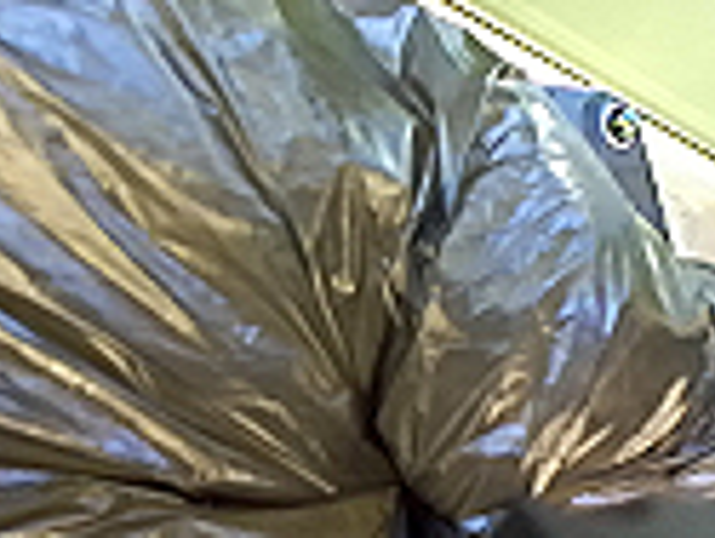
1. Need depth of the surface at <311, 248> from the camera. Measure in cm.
About 12.6 centimetres.
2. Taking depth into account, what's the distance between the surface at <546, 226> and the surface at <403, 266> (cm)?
About 3.6 centimetres, straight-line.
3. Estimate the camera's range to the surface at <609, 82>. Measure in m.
0.909 metres, roughly.
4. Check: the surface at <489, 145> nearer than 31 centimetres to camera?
Yes.
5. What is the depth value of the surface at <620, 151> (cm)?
That's 61.7 centimetres.
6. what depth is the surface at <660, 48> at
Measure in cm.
Roughly 84.3 centimetres from the viewpoint.
